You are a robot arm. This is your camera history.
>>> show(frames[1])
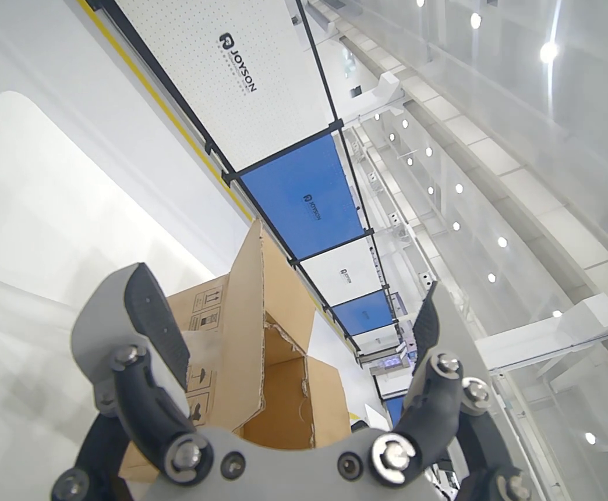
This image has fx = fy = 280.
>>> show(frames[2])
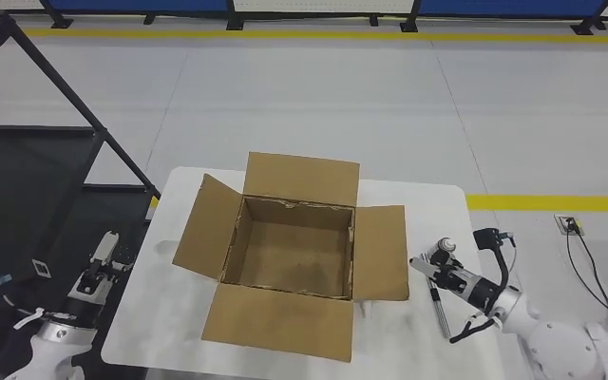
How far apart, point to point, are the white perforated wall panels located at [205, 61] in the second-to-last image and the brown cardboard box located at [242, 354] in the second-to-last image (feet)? 7.5 ft
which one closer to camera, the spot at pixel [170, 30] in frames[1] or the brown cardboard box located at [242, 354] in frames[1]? The brown cardboard box located at [242, 354] in frames[1]
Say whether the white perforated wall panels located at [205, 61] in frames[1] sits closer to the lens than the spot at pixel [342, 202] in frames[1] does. Yes
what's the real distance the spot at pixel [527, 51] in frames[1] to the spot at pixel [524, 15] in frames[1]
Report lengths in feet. 2.5 ft
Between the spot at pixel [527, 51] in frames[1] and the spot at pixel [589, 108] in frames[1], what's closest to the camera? The spot at pixel [589, 108] in frames[1]
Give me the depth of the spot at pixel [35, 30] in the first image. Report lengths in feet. 3.7 ft
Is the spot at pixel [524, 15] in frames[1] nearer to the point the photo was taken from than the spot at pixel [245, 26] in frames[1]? No
